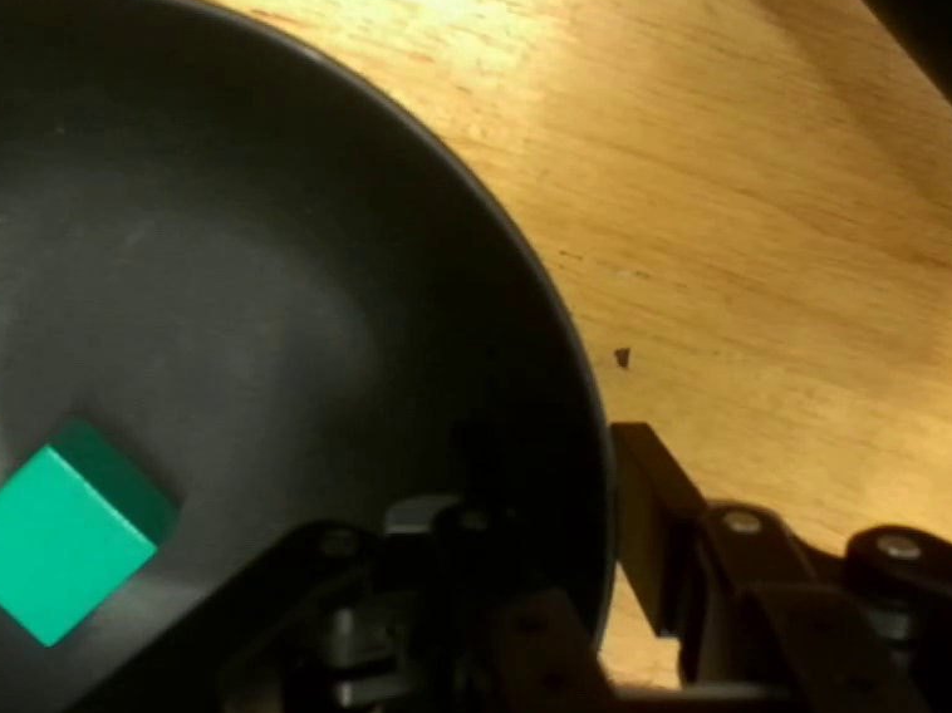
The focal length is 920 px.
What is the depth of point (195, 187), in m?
0.178
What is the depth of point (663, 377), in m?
0.202
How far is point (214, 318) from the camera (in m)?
0.193
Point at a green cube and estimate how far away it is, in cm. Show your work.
Location: (69, 525)
Edge pixels: (8, 478), (116, 589)
Size in the image = √((116 − 8)² + (589 − 478)²) = 155 px
Real size ≈ 3.1 cm
Depth = focal length × real size / size in the image = 920 × 3.1 / 155 = 18.4 cm
